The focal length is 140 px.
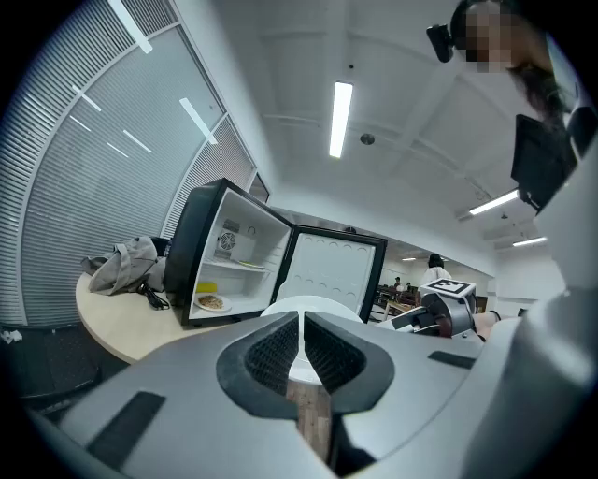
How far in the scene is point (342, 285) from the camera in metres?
0.521

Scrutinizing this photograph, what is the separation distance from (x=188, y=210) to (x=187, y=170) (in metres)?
1.034

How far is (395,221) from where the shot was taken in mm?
2767

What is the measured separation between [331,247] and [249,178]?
2214 mm

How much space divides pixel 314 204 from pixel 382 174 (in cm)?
178.1

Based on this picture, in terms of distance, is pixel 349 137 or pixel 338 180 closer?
pixel 349 137

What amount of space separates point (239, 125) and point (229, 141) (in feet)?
1.018

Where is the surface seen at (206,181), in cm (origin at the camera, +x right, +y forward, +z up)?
(-106.9, 138.4, 68.6)

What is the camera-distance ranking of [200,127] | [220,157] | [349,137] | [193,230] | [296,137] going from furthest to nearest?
1. [296,137]
2. [349,137]
3. [220,157]
4. [200,127]
5. [193,230]

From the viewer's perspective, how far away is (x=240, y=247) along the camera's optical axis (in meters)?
0.691

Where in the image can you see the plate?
(314, 309)

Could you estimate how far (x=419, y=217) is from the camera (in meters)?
2.674

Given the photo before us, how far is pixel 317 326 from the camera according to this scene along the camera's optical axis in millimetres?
85

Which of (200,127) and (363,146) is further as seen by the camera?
(363,146)

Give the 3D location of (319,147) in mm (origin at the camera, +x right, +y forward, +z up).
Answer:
(415, 2700, 2007)

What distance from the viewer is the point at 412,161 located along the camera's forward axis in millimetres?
2218

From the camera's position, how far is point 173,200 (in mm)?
1018

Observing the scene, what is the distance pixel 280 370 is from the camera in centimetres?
7.5
